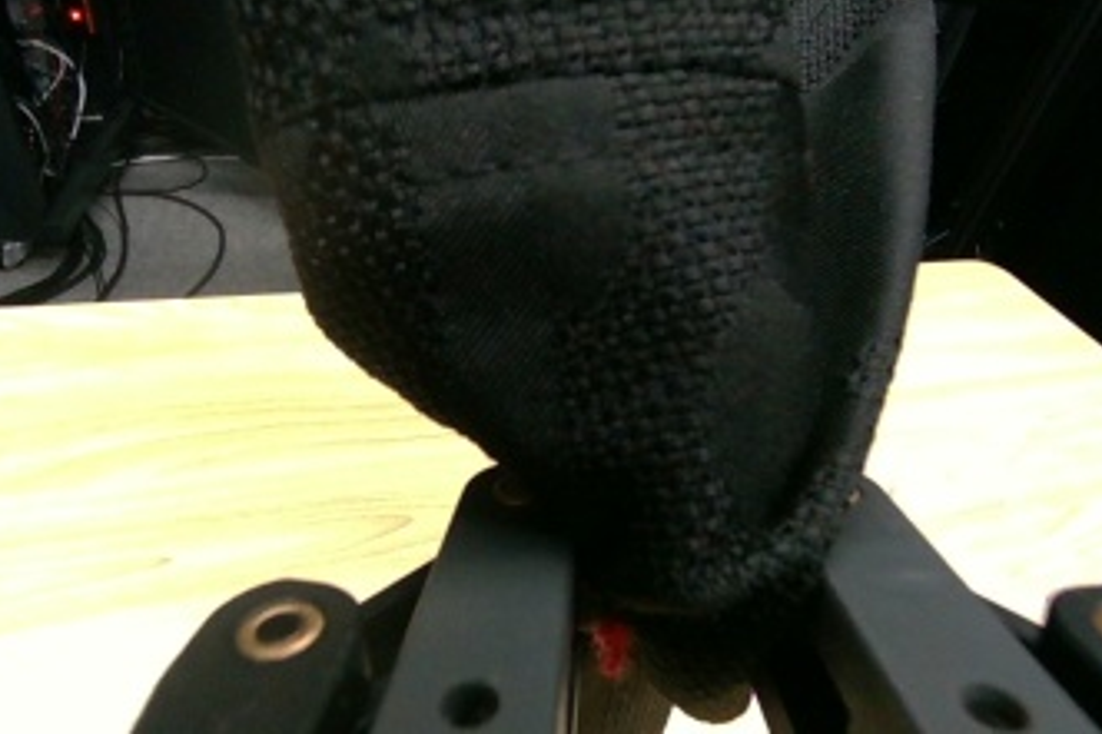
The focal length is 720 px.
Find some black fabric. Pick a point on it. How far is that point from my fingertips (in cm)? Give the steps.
Where the fingertips would meet: pixel (622, 383), depth ≈ 11.4 cm
Black fabric: pixel (592, 127), depth ≈ 5.8 cm
Forward = object depth − fingertip depth = 5.8 − 11.4 = -5.6 cm
Right of the fingertips ≈ -0.7 cm
Down from the fingertips ≈ -2.4 cm
Total distance = √(forward² + right² + down²) = √((-5.6)² + (-0.7)² + (-2.4)²) = 6.1 cm
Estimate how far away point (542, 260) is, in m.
0.060
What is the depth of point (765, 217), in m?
0.062
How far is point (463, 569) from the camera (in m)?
0.066
